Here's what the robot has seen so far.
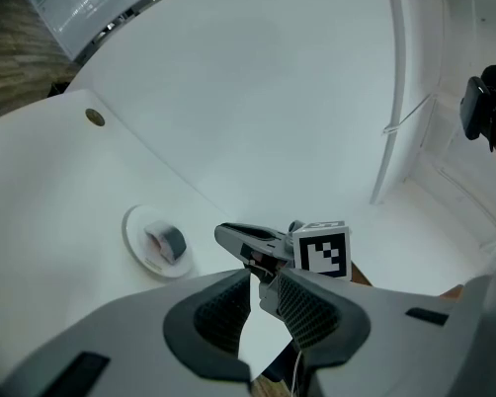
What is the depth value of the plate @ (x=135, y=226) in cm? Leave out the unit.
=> 24.1
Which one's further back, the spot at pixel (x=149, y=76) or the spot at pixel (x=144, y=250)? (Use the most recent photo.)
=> spot at pixel (x=149, y=76)
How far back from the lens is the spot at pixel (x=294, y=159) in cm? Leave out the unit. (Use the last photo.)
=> 71.7
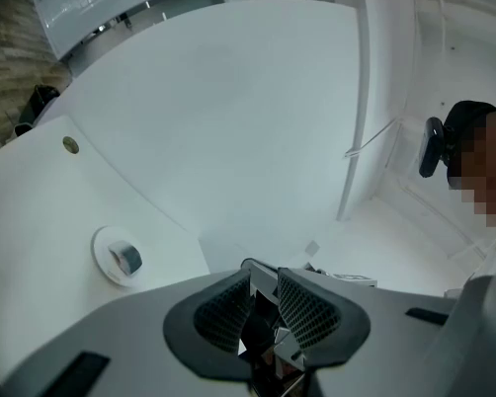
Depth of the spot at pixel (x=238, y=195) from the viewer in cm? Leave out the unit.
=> 82.5
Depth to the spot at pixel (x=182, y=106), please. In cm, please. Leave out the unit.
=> 45.7
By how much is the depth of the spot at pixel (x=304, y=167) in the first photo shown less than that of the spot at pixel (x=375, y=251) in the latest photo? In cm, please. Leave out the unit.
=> 85.6
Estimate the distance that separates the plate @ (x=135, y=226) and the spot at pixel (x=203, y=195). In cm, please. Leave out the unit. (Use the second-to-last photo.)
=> 41.1
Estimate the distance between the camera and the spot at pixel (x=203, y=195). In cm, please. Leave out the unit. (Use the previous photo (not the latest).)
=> 64.7
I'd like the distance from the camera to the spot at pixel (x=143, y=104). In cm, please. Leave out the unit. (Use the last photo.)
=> 39.5
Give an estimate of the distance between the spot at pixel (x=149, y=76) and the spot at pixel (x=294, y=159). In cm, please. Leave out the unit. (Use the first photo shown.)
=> 67.3
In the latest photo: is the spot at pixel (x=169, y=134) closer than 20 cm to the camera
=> No
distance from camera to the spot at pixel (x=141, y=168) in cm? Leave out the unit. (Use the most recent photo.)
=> 51.3
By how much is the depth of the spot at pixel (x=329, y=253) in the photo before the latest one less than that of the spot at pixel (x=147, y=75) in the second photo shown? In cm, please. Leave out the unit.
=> 20.2
